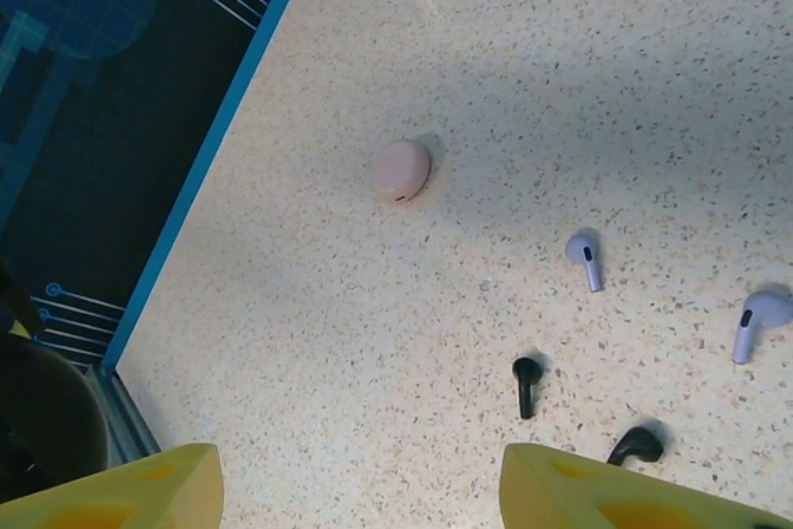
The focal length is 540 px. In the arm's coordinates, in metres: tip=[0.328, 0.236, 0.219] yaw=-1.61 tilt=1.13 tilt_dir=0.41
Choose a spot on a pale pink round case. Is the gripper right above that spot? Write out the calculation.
Pale pink round case: at (402, 171)
Going straight down, the gripper lands at: (691, 518)
Gap right in the picture ≈ -0.123 m
Gap up in the picture ≈ 0.238 m
Picture right, in the arm's axes = (cos(yaw), sin(yaw)) = (cos(-1.61), sin(-1.61)) = (-0.039, -0.999)
Picture up, in the arm's axes = (-sin(yaw), cos(yaw)) = (0.999, -0.039)
Move = gap right × picture right + gap up × picture up = -0.123 × (-0.039, -0.999) + 0.238 × (0.999, -0.039) = (0.243, 0.114) m
New position = tip + move = (0.328, 0.236) + (0.243, 0.114) = (0.571, 0.350) m
Distance to move = √(0.243² + 0.114²) = 0.268 m
Lined up (within 0.02 m)? 0.268 ≥ 0.02, so no
